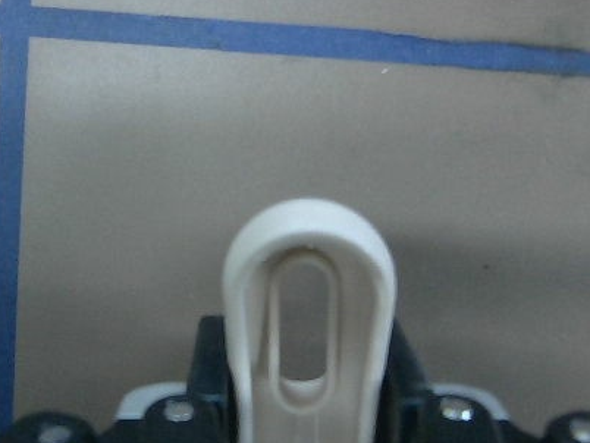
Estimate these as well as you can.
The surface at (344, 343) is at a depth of 150 mm.
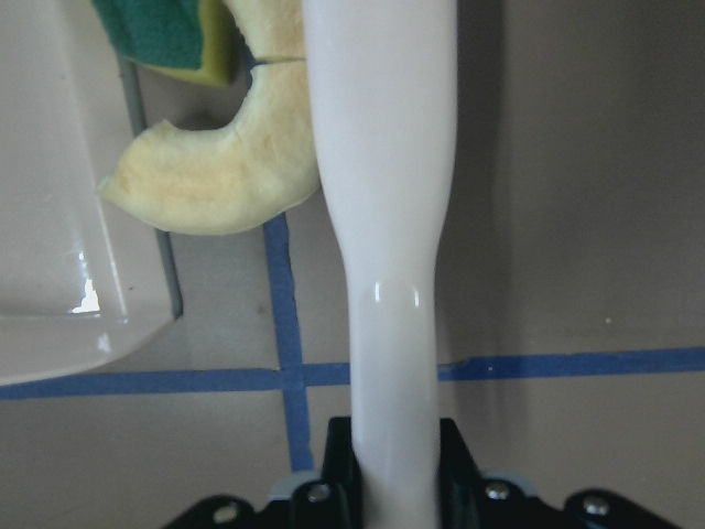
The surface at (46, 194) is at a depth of 195 mm.
